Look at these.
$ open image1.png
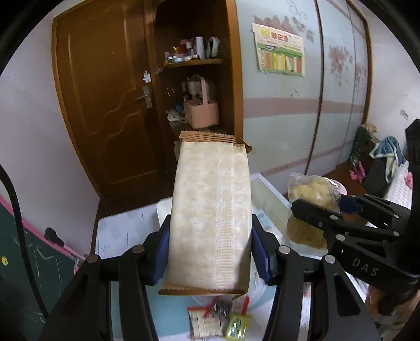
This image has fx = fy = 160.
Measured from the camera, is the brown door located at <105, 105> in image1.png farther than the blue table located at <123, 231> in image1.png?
Yep
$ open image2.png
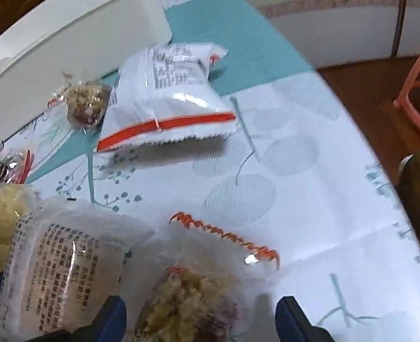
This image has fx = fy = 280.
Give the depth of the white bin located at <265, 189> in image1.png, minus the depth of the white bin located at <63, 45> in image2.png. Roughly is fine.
220 millimetres
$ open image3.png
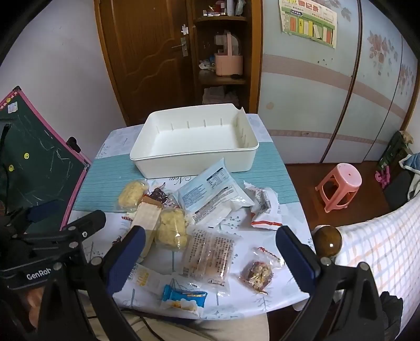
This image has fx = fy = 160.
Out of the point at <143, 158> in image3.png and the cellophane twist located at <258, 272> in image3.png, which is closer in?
The cellophane twist located at <258, 272> in image3.png
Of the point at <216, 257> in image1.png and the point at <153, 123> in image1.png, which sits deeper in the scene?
The point at <153, 123> in image1.png
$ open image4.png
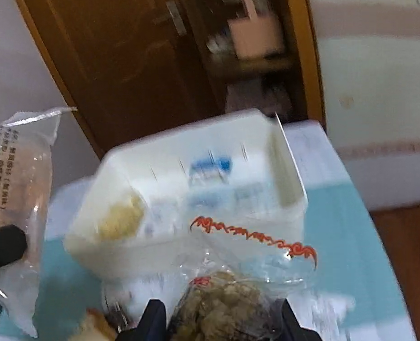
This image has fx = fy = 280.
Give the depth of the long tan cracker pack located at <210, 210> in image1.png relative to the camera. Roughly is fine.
Approx. 103 millimetres
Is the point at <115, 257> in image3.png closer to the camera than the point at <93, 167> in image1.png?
Yep
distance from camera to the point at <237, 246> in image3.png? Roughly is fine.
Approx. 296 millimetres
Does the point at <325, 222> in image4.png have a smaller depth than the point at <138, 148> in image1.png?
Yep
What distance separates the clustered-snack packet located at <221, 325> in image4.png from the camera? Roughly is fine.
Approx. 92 millimetres
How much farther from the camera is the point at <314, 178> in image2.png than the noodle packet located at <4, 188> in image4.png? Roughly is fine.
48 millimetres
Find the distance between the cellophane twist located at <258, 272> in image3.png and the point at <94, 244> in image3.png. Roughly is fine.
Approx. 381 millimetres
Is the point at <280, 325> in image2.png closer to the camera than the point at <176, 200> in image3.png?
Yep
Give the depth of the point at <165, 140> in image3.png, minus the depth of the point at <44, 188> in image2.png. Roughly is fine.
297 millimetres
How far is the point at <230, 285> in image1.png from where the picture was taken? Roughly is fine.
Approx. 81 millimetres
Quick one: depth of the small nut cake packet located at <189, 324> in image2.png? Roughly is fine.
Approx. 110 millimetres
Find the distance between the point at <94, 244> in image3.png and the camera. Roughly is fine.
Approx. 301 millimetres
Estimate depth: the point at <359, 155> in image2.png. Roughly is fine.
Approx. 162 millimetres
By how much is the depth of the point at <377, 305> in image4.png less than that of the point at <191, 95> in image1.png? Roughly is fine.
943 millimetres
